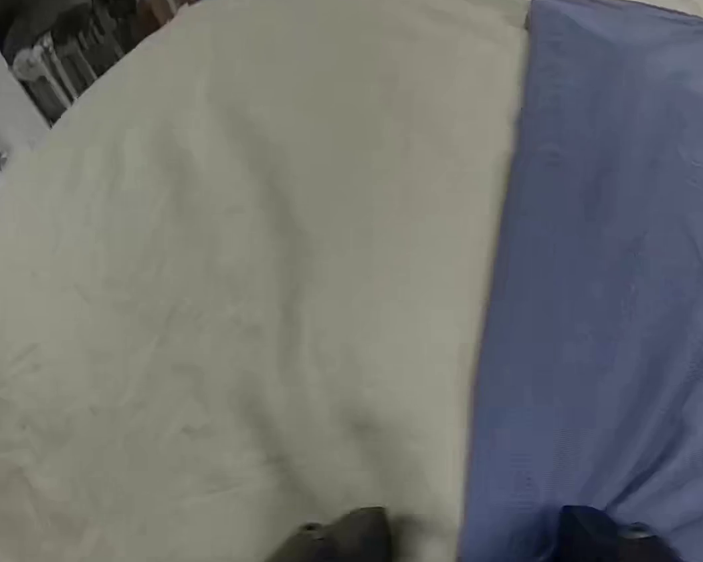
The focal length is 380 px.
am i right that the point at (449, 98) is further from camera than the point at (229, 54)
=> no
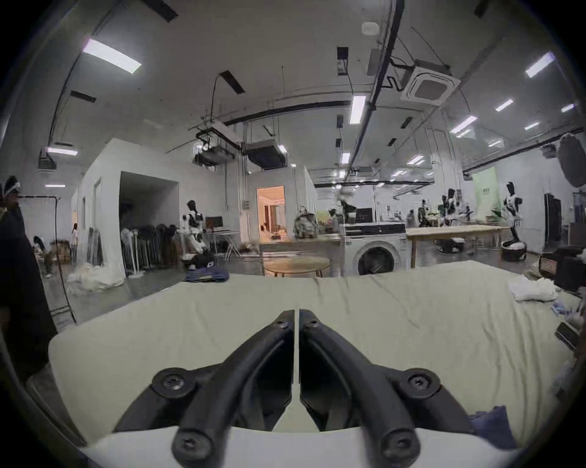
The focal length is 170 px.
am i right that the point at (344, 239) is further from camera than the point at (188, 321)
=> yes
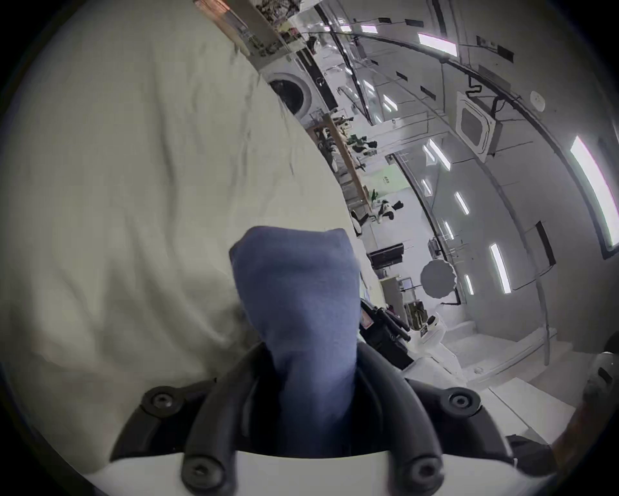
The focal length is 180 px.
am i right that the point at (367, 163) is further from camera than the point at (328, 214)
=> yes
